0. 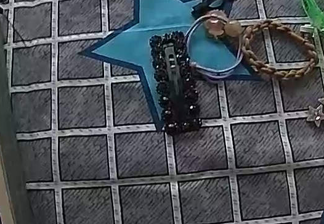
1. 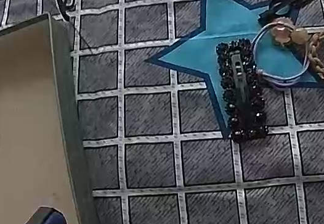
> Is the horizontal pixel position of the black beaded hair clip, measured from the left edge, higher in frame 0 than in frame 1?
no
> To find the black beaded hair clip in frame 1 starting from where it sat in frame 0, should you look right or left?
right
